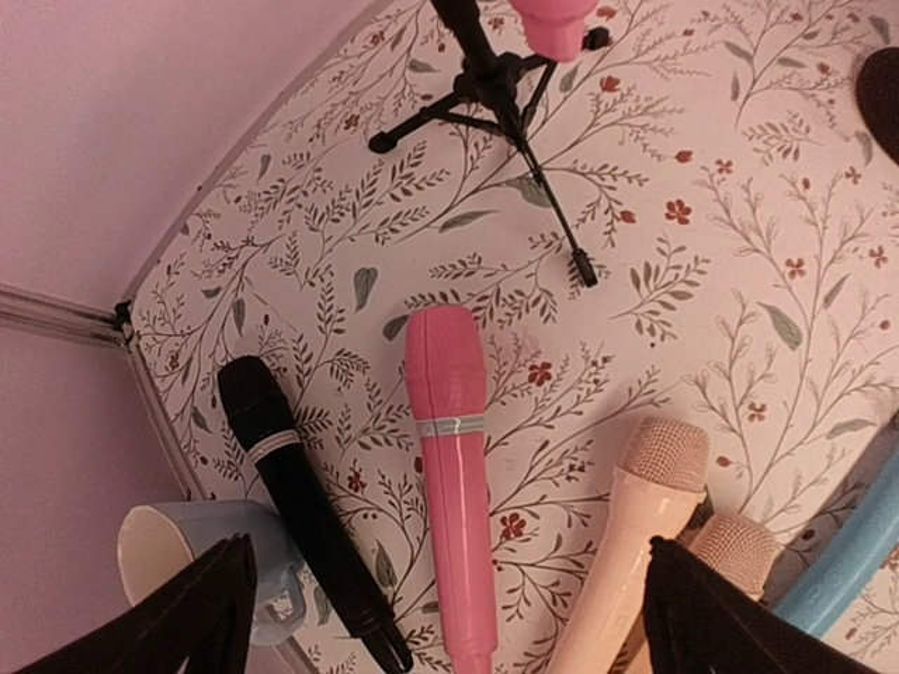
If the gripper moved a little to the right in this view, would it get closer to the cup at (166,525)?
no
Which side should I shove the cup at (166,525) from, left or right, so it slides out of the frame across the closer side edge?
right
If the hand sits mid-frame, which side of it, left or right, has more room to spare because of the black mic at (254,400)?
right
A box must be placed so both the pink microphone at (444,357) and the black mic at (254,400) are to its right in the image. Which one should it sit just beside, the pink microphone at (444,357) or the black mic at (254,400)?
the black mic
